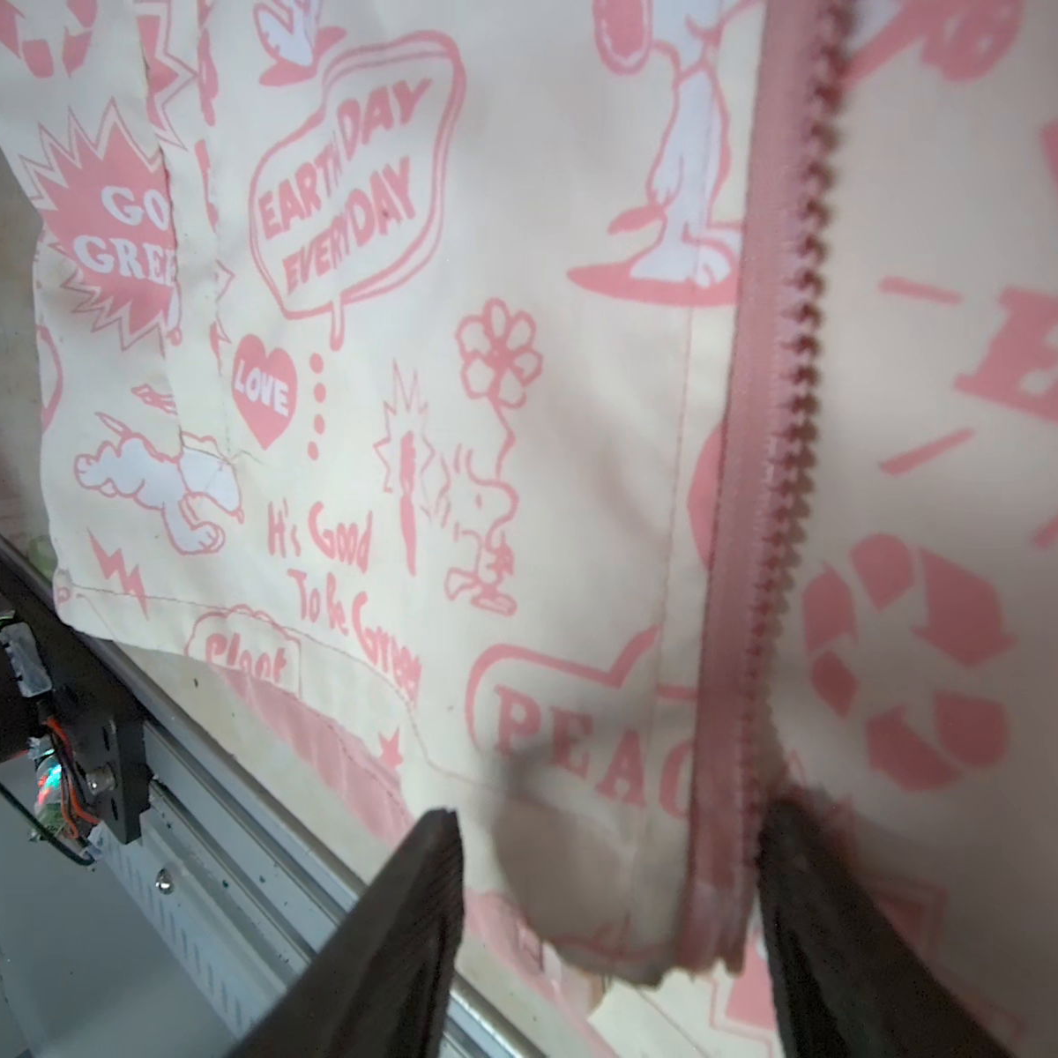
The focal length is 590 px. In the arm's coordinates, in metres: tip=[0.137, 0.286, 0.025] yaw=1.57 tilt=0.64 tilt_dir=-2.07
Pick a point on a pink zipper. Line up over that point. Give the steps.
Pink zipper: pixel (748, 450)
Spot straight below the gripper: (645, 814)
Gap right in the image ≈ 0.017 m
Gap up in the image ≈ 0.061 m
Image right, in the arm's axes = (cos(yaw), sin(yaw)) = (cos(1.57), sin(1.57)) = (0.001, 1.000)
Image up, in the arm's axes = (-sin(yaw), cos(yaw)) = (-1.000, 0.001)
Move = gap right × image right + gap up × image up = 0.017 × (0.001, 1.000) + 0.061 × (-1.000, 0.001) = (-0.061, 0.017) m
Goal = tip + move = (0.137, 0.286) + (-0.061, 0.017) = (0.076, 0.303) m
Length of the move = √((-0.061)² + 0.017²) = 0.063 m
Lined up already (within 0.02 m)? 0.063 ≥ 0.02, so no
